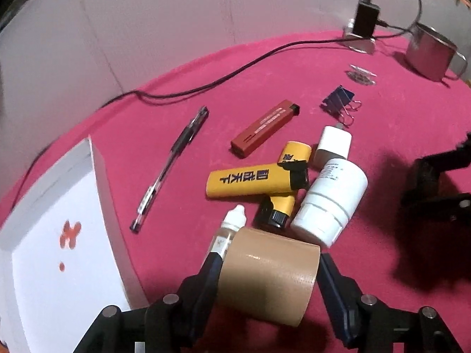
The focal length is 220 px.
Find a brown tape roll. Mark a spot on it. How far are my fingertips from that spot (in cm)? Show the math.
Where the fingertips would meet: pixel (267, 263), depth: about 13.1 cm
Brown tape roll: pixel (268, 275), depth: about 10.5 cm
Ahead = object depth - fingertip depth = 10.5 - 13.1 = -2.6 cm
Right of the fingertips: about 0.0 cm
Down from the fingertips: about 0.0 cm
Straight-line distance = sqrt(ahead^2 + right^2 + down^2) = sqrt((-2.6)^2 + 0.0^2 + 0.0^2) = 2.6 cm
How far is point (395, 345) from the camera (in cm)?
12.4
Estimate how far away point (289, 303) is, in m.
0.10
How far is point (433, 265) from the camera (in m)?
0.15
